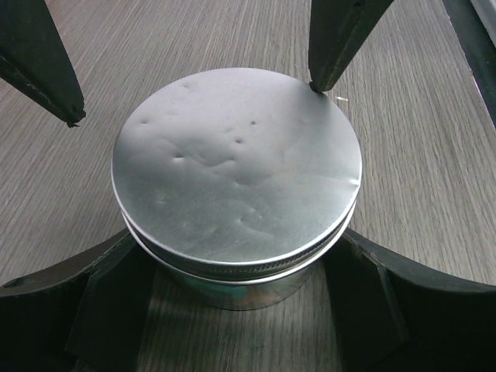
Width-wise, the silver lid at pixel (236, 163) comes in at 7.7 cm.
